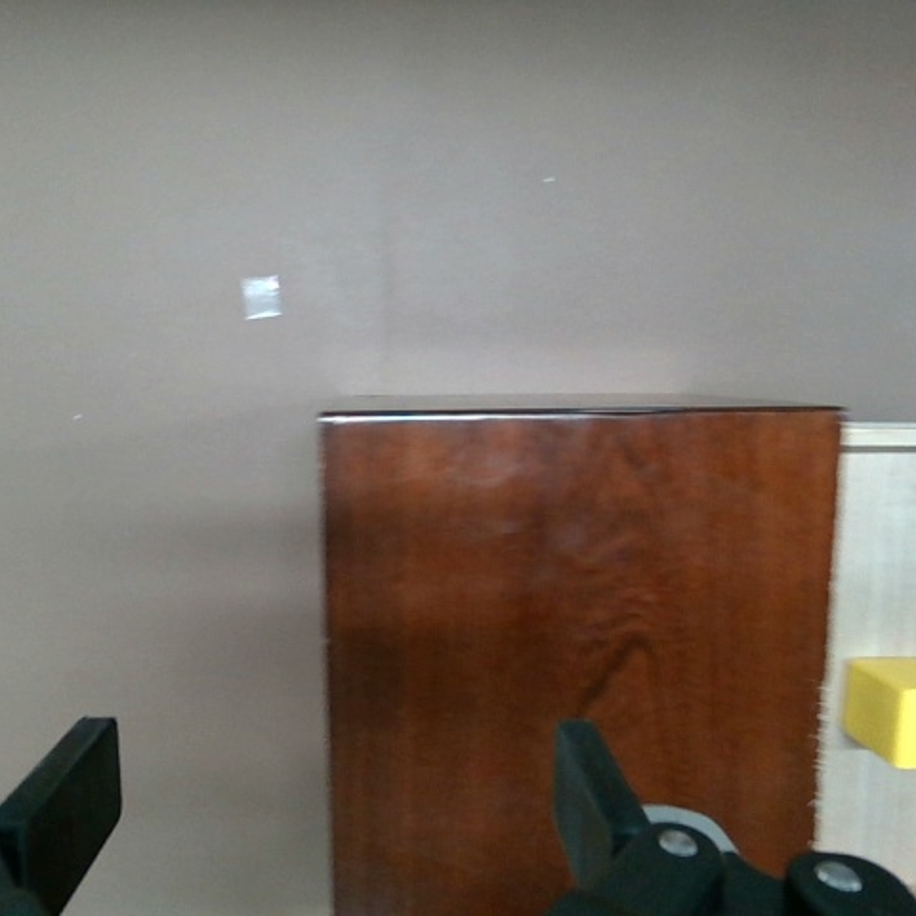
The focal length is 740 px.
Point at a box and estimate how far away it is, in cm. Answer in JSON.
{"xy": [581, 651], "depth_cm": 37.1}
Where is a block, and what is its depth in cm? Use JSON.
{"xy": [913, 712], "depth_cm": 42.4}
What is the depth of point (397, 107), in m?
0.54
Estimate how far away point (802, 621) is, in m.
0.37
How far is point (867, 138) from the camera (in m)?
0.55
